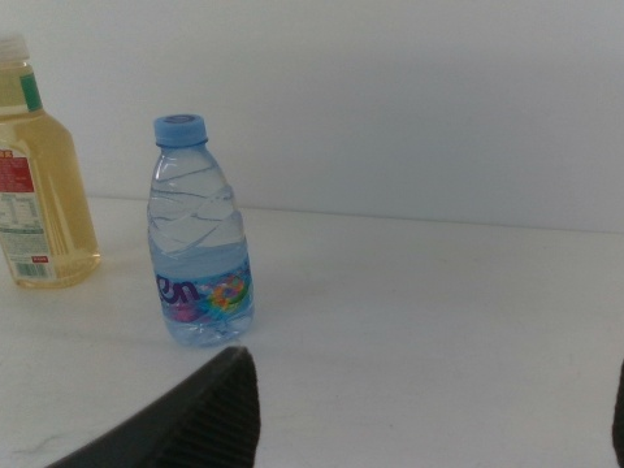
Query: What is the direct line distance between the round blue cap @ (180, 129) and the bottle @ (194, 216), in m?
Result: 0.058 m
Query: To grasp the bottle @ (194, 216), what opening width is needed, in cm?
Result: 6.3 cm
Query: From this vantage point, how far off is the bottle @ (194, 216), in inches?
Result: 15.6 in
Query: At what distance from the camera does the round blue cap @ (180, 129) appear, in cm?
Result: 38.2 cm
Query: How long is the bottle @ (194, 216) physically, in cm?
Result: 16.6 cm
